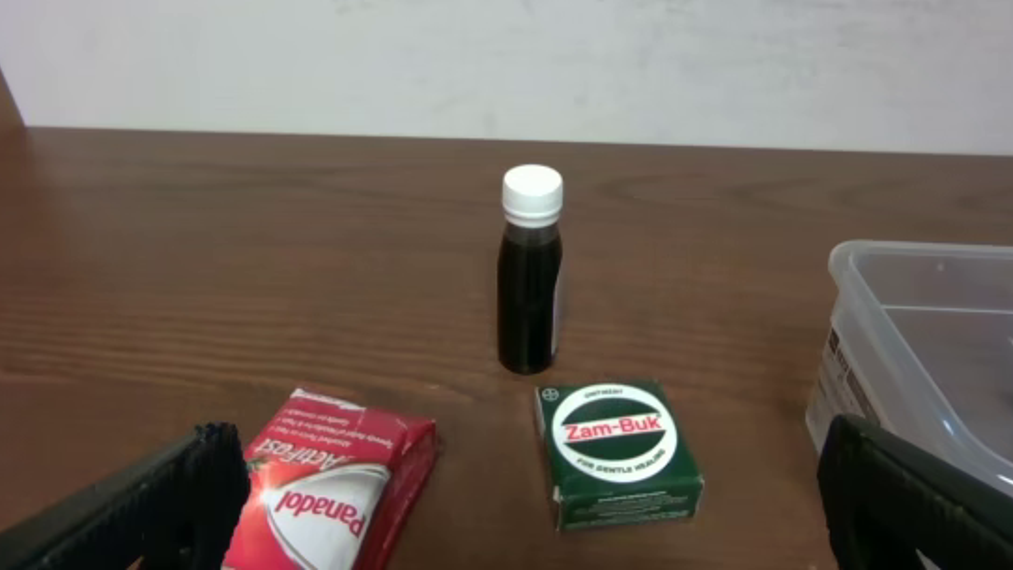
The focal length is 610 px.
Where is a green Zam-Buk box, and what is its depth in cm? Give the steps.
Pixel: (628, 479)
Endpoints: (613, 384), (627, 522)
Apparent span = √((627 − 613)² + (522 − 384)²) = 139 px
Physical span ≈ 6.2 cm
Depth = focal length × physical span ÷ apparent span = 610 × 6.2 ÷ 139 = 27.2 cm
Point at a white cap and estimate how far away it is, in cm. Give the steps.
Pixel: (533, 184)
Endpoints: (532, 165), (532, 227)
Apparent span = 227 − 165 = 62 px
Physical span ≈ 3.1 cm
Depth = focal length × physical span ÷ apparent span = 610 × 3.1 ÷ 62 = 30.5 cm
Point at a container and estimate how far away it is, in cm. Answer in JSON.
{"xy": [969, 324], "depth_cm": 28.4}
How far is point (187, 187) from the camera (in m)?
0.535
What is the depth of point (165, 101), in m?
0.627
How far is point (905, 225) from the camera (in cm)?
48.7
